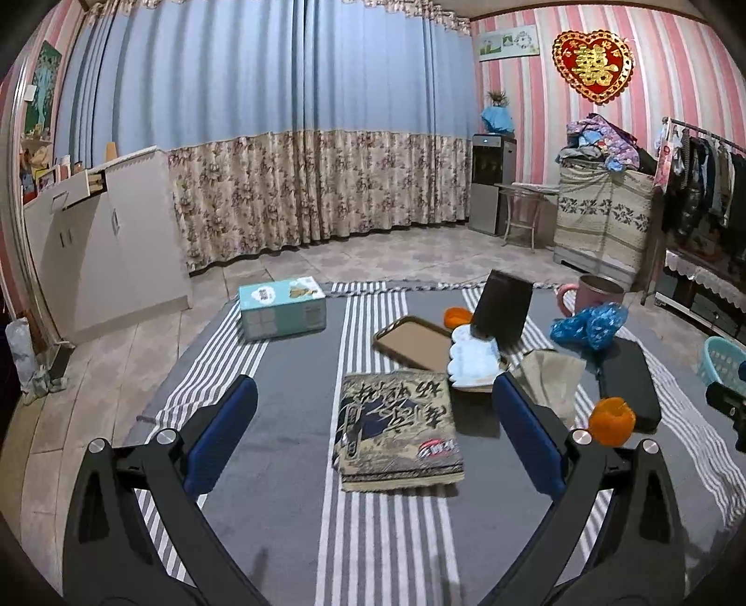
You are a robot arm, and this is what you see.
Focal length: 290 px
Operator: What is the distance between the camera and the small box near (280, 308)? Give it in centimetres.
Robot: 33.2 centimetres.
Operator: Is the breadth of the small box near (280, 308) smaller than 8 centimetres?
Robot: No.
